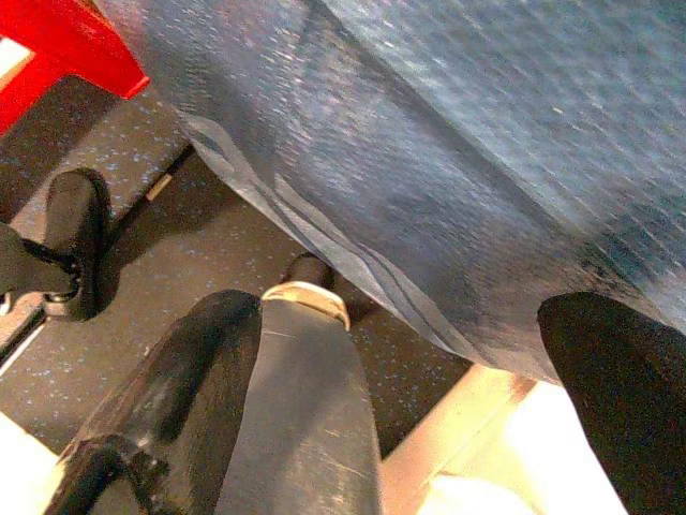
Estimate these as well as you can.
<question>farther from camera: the point at x=286, y=151 than the floor seen at x=130, y=269? (yes/no)</question>
<answer>no</answer>
<question>depth from camera for the point at x=36, y=217
(in inches) Just the number.</question>
<answer>22.6</answer>
<question>Does the point at x=555, y=333 lie beyond 2 inches of the camera? (yes/no)</question>
<answer>yes</answer>
